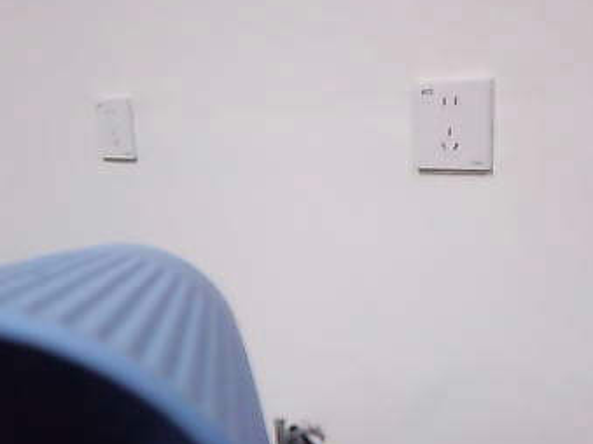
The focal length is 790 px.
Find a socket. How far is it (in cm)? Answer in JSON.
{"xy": [455, 123], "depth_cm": 74.6}
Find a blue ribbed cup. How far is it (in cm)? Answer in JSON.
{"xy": [83, 329], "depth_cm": 9.5}
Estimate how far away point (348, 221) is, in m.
0.863
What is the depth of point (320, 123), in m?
0.849
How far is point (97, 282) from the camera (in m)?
0.138
